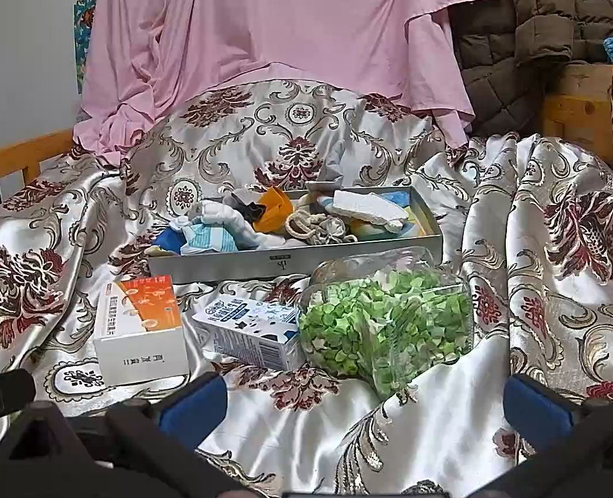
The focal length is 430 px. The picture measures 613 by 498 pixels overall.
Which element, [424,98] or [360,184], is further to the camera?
[424,98]

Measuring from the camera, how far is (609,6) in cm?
68.5

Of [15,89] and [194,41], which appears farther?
[15,89]

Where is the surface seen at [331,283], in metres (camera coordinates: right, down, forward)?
(0.021, 0.030, 0.374)

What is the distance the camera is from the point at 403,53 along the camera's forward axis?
1.109 meters

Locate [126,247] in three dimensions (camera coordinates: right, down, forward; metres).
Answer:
(-0.274, -0.005, 0.617)

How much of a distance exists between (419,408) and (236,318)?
194mm

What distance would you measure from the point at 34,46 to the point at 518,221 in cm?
166.7

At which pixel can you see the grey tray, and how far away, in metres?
(297, 264), 0.492 metres

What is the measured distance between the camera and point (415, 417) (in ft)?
0.865

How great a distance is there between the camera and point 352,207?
541mm

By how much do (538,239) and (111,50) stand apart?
4.358 feet

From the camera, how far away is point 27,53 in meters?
1.253

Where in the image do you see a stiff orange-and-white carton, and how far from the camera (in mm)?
[143,328], 334 mm

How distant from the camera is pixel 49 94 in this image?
4.301 ft

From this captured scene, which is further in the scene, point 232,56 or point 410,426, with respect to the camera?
point 232,56

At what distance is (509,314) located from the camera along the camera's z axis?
319mm

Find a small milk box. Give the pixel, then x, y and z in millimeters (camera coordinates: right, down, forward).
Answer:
(250, 328), at (-50, 69, 377)

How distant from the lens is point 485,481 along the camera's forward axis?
0.208 metres

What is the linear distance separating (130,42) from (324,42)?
2.048ft
